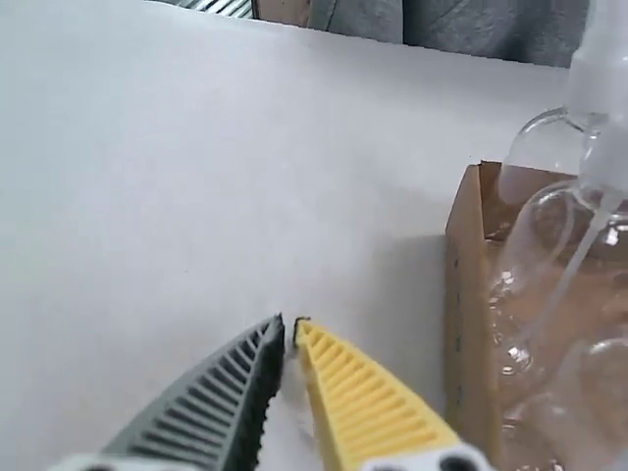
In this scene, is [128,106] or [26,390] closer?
[26,390]

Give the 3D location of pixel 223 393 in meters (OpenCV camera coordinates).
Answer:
(-0.020, 0.034, 0.096)

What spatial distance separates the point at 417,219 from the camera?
24.8 centimetres

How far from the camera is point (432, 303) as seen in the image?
0.707ft

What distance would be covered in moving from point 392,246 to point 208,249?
0.324 feet

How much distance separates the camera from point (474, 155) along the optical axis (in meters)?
0.281

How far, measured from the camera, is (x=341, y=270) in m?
0.228

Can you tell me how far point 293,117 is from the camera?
31.2cm

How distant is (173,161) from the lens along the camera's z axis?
0.936 feet

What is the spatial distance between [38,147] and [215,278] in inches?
6.83

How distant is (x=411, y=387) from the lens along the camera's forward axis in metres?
0.191

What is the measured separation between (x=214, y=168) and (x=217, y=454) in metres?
0.220

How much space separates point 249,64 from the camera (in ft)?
1.181

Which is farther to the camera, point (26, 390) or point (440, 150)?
point (440, 150)

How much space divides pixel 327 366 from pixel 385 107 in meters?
0.246

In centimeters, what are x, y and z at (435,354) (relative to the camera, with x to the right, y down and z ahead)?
(5.4, 5.3, 20.0)

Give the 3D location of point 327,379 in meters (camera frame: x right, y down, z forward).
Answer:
(0.003, 0.034, 0.106)

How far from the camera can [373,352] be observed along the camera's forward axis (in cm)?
20.0

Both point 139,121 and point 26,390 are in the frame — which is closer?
point 26,390

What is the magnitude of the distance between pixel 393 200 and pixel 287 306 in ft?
0.299

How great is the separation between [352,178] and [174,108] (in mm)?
147
